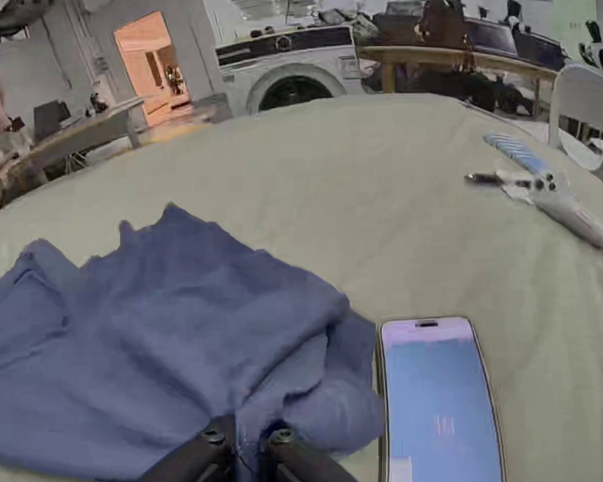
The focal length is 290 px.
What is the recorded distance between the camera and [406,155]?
45.2 centimetres

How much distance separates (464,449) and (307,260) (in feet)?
0.65

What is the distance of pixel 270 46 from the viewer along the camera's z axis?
3.573 feet

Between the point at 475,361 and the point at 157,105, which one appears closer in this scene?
the point at 475,361

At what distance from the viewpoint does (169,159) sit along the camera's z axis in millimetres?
687

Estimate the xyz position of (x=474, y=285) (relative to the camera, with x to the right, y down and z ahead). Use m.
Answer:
(0.147, 0.031, 0.223)

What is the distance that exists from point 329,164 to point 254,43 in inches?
38.54

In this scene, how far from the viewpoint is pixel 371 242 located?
0.28 m

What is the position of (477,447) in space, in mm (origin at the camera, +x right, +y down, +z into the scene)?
(110, 110, 124)

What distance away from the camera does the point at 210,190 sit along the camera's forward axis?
0.45 metres

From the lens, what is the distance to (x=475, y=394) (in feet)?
0.50

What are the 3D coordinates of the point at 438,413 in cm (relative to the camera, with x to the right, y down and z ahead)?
(8.8, 9.7, 14.6)

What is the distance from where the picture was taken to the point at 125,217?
43.3 cm

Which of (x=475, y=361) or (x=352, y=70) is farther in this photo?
(x=352, y=70)

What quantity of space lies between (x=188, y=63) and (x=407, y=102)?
5747 mm

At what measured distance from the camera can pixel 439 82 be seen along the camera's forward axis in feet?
5.38

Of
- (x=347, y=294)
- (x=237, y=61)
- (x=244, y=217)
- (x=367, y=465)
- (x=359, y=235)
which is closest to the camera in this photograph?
(x=367, y=465)

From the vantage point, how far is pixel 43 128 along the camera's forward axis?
1168 millimetres

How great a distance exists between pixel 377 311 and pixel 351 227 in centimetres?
11.3

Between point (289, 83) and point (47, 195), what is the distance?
3.573 feet

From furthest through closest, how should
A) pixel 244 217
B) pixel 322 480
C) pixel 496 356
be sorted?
pixel 244 217 → pixel 496 356 → pixel 322 480

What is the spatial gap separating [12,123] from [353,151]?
4.17m

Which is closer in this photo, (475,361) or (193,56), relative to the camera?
(475,361)
